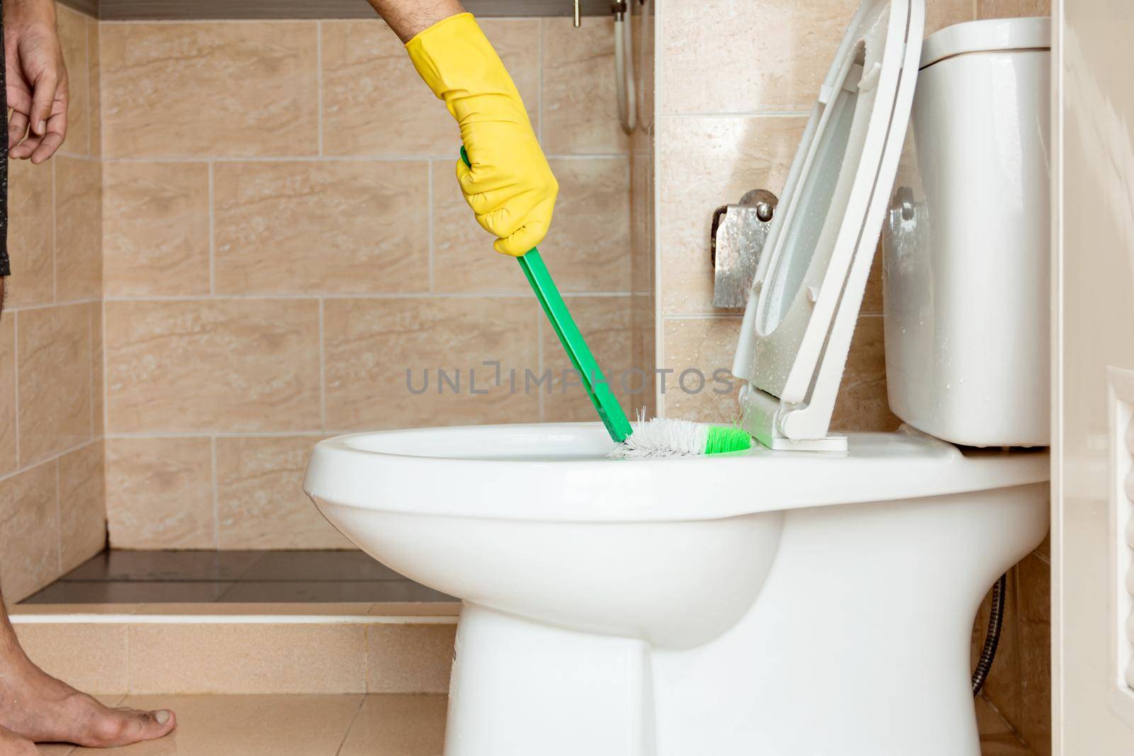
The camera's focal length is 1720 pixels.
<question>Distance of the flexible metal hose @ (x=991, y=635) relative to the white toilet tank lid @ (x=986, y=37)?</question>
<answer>0.60 m</answer>
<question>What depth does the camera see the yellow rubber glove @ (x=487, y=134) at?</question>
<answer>1.65 m</answer>
